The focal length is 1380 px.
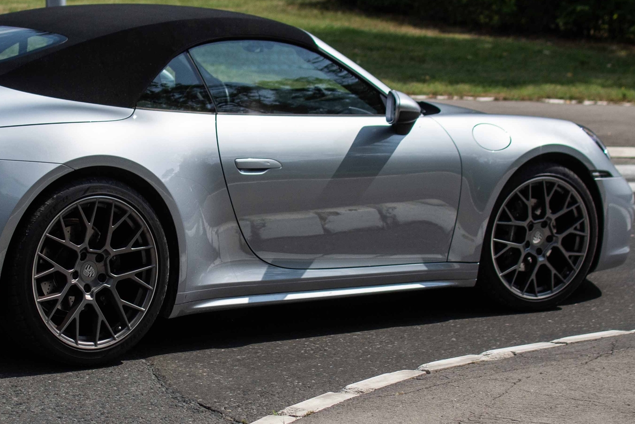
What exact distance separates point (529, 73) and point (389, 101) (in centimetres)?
1256

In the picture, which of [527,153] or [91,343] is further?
[527,153]

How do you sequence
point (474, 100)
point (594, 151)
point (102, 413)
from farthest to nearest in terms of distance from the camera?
point (474, 100), point (594, 151), point (102, 413)

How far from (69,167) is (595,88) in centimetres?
1307

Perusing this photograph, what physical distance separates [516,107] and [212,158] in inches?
372

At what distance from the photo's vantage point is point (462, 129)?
6758 millimetres

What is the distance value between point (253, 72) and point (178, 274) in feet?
3.34

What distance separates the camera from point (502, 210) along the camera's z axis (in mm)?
6929

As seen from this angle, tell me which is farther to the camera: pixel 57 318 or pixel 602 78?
pixel 602 78

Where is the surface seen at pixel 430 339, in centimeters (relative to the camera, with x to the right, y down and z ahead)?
(52, 59, 652)

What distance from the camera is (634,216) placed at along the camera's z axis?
33.2ft

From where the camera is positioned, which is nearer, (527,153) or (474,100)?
(527,153)

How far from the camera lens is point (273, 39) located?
6272 mm

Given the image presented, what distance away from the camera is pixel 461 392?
5.33 metres

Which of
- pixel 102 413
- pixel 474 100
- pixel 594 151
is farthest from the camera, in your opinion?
pixel 474 100

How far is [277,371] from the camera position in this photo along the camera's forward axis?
5.77 m

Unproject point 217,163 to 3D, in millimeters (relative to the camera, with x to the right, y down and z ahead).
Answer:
(-418, -203, 5755)

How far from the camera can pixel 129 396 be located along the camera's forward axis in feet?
17.2

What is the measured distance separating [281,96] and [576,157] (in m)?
1.78

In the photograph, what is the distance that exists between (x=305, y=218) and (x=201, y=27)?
0.95 m

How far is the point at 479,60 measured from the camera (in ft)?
65.0

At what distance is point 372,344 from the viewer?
20.9ft

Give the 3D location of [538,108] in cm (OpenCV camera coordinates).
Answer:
(233, -110, 1512)
